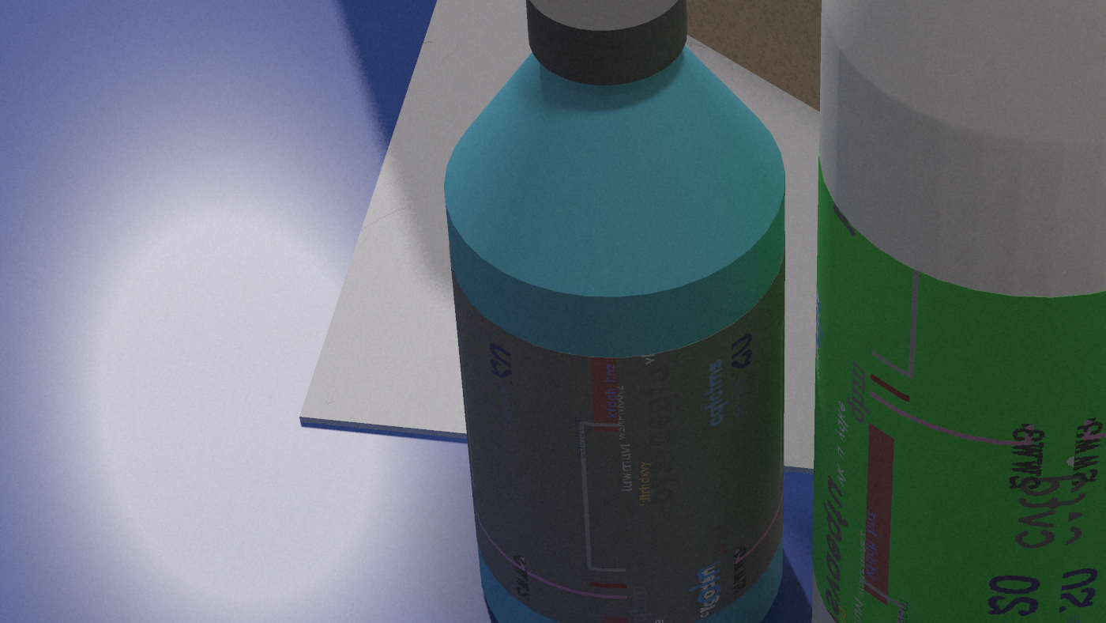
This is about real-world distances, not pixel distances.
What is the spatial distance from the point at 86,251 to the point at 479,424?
17.4 cm

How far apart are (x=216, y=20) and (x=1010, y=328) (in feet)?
1.16

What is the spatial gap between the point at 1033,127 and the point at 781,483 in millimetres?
172

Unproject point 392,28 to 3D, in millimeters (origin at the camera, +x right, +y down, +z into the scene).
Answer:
(-43, -75, 845)

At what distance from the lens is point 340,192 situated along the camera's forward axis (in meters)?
0.80

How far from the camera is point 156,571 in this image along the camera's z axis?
710mm

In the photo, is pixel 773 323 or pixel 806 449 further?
pixel 806 449

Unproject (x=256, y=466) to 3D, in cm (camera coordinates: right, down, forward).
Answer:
(-6.8, 3.6, 73.2)

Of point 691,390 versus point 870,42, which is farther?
point 691,390

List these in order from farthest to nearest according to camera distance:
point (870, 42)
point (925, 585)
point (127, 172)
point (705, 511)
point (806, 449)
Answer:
point (127, 172), point (806, 449), point (705, 511), point (925, 585), point (870, 42)

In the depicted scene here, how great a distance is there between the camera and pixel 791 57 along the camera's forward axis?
2.644ft

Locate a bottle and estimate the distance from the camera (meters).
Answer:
(621, 327), 0.607 meters

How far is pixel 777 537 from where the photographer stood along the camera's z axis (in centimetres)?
68.2

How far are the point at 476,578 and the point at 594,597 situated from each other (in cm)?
4.9

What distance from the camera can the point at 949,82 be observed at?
52.2cm

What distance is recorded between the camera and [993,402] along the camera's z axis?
56.4 centimetres

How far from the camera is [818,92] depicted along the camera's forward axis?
2.642 feet

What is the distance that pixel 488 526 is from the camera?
67.2cm
